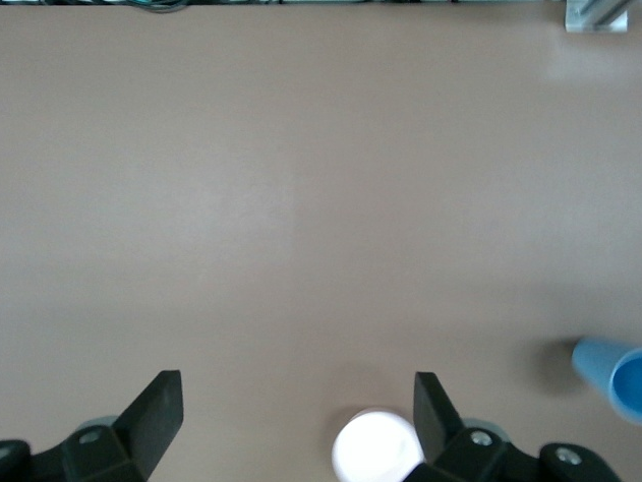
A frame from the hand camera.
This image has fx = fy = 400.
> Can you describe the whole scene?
A plain, slightly shiny beige surface fills most of the view, with dark cables and a bit of metal along the top edge. Two black gripper fingers reach in from the bottom, with a bright white round object beside the right one. A light blue cup lies on its side at the right edge.
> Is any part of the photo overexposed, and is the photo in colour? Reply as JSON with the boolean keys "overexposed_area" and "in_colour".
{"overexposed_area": true, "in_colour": true}
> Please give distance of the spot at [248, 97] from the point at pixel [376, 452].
Going straight from the spot at [248, 97] to the point at pixel [376, 452] covers 56.5 cm.
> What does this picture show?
It shows a mostly bare beige surface with a blue cup lying on its side and a bright white round object near two black gripper fingers.
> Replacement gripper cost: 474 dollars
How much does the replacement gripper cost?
474 dollars
